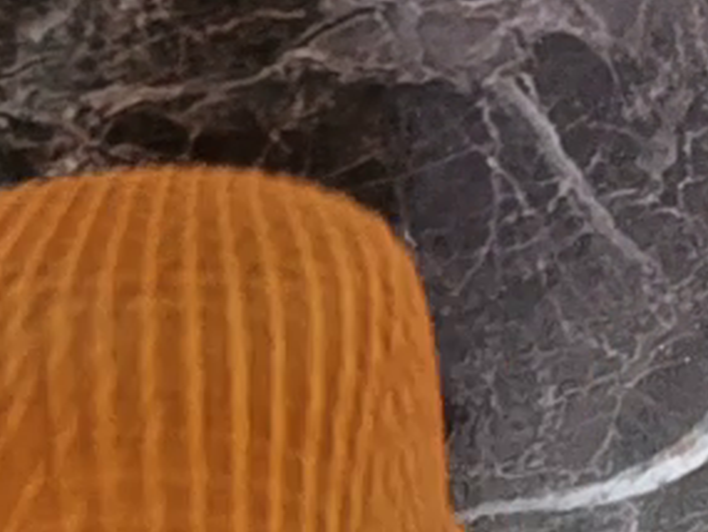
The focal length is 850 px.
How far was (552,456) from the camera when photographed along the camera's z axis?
10.8cm

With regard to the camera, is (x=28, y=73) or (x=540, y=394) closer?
(x=28, y=73)

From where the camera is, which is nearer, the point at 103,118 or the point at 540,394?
the point at 103,118

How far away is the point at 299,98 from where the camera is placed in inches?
3.49

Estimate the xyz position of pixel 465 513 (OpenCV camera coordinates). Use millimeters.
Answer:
(15, 32, 108)

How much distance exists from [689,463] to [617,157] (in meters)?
0.046

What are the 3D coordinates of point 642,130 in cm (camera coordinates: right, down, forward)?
(3.5, -1.5, 9.8)

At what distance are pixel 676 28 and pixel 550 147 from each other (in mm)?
22

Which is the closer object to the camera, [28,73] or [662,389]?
[28,73]

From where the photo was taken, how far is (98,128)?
0.279ft

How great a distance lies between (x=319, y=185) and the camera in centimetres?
9.2

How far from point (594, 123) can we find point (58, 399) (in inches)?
2.64

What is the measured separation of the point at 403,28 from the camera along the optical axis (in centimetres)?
8.9

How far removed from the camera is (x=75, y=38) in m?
0.082

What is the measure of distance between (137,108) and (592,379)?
65 mm

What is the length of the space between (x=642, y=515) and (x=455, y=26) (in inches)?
2.86

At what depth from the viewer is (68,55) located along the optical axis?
0.082 metres

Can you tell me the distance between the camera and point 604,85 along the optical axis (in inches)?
3.77

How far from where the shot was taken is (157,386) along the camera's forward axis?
6.3 cm

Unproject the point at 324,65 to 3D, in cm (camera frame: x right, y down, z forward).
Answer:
(-0.3, -2.1, 8.8)
